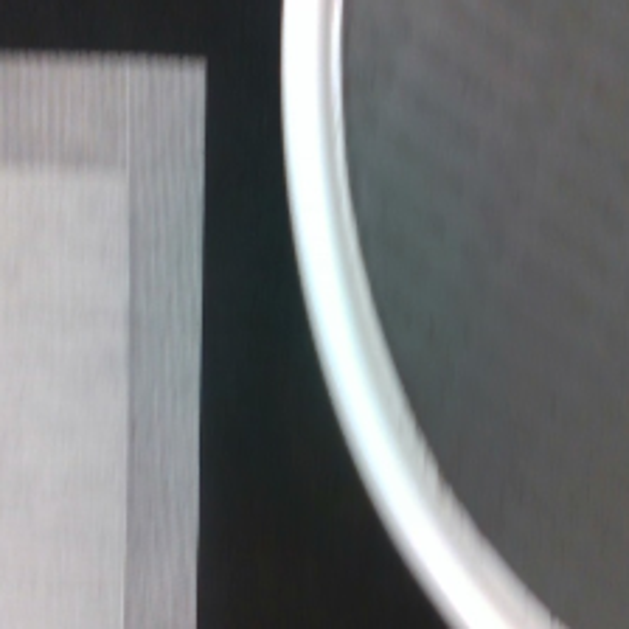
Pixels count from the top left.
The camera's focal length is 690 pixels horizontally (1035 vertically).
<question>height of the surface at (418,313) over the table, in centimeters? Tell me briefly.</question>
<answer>Its height is 17.0 centimeters.</answer>
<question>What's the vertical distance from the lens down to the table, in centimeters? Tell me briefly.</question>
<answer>The camera is at 37.7 centimeters.</answer>
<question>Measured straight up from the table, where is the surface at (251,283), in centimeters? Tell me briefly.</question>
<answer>Its height is 0.0 centimeters.</answer>
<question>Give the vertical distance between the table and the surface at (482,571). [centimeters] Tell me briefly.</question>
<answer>Its height is 17.0 centimeters.</answer>
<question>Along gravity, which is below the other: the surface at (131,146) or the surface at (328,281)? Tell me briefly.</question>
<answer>It's the surface at (131,146).</answer>
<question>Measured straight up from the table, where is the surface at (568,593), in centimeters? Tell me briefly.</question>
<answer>It's 16.7 centimeters up.</answer>
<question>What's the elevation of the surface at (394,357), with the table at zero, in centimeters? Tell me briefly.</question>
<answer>Its height is 17.0 centimeters.</answer>
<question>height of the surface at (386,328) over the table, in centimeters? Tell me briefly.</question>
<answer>It's 17.0 centimeters up.</answer>
